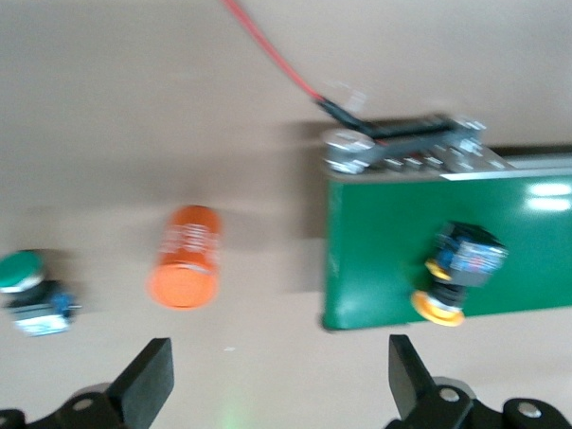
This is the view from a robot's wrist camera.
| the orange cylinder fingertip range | 5 inches |
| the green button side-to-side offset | Left by 9 inches |
